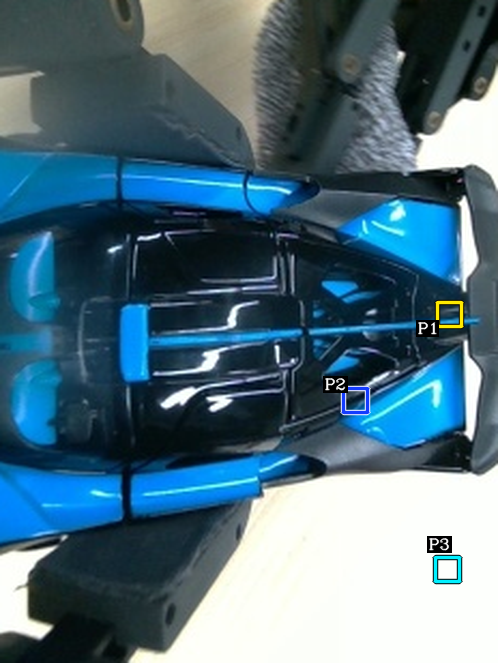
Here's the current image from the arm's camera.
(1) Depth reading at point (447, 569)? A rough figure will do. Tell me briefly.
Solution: Maybe 10 inches.
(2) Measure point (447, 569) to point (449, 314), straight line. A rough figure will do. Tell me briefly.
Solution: My estimate is 9 inches.
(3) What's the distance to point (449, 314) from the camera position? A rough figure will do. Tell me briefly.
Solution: 4 inches.
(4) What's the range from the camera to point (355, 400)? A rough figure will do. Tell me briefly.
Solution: Maybe 3 inches.
